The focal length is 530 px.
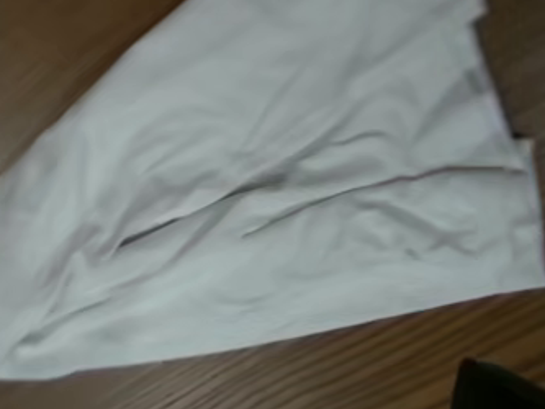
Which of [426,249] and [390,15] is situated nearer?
[390,15]

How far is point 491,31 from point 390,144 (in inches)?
2.75

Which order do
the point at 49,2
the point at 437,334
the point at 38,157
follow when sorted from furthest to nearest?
the point at 437,334 → the point at 38,157 → the point at 49,2

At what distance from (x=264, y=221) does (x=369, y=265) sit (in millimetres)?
64

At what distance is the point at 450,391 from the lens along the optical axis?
0.343m

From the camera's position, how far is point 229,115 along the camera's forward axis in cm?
27.2

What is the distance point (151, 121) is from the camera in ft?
0.891

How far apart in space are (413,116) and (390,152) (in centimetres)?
2.1

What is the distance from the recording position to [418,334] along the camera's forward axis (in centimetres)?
32.6

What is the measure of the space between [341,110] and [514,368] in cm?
19.2

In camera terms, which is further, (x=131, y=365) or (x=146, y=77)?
(x=131, y=365)

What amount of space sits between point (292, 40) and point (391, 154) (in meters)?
0.079

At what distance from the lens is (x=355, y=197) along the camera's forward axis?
0.954 ft

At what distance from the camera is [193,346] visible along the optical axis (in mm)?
325

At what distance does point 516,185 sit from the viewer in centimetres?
28.7

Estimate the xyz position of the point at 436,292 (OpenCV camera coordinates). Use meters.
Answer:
(0.091, 0.049, 0.314)

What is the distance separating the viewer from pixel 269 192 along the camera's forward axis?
0.288 m

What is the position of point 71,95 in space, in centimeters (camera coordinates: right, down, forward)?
(-10.6, -5.7, 26.7)

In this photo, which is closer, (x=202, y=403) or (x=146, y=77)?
(x=146, y=77)

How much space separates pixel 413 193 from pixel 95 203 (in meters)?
0.172

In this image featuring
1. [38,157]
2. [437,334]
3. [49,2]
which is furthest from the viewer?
[437,334]

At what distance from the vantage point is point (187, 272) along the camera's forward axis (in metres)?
0.305

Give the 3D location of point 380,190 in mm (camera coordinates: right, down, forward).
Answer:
(56, -8, 290)
